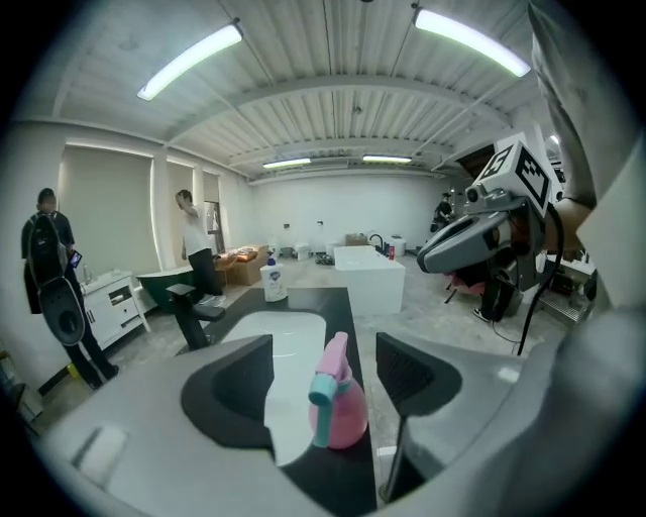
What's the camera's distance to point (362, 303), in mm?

1611mm

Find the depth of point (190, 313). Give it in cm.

28.1cm

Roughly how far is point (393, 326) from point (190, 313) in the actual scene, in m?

1.618m

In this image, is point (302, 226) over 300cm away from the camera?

Yes

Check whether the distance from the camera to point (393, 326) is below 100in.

Yes

